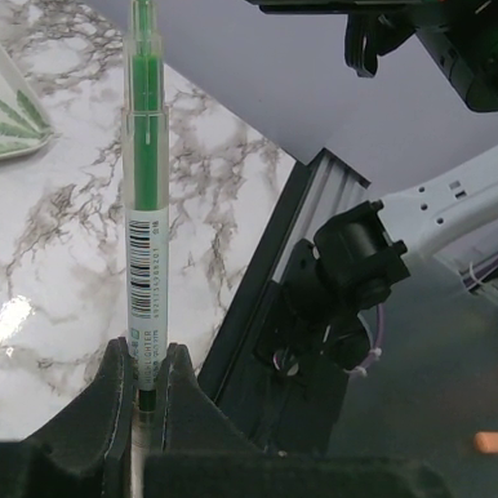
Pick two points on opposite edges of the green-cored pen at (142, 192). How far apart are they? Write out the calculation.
Physical size ~ 1.0 cm
Endpoints: (121, 192), (168, 192)
Size in the image = 168 - 121 = 47 px
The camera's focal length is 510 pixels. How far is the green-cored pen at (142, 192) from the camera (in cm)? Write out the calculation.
Distance = focal length * physical size / size in the image = 510 * 1.0 / 47 = 10.9 cm
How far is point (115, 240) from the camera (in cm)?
51.4
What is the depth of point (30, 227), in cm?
47.6
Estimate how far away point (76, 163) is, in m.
0.543
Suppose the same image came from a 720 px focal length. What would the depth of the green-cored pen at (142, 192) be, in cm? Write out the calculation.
Distance = focal length * physical size / size in the image = 720 * 1.0 / 47 = 15.3 cm
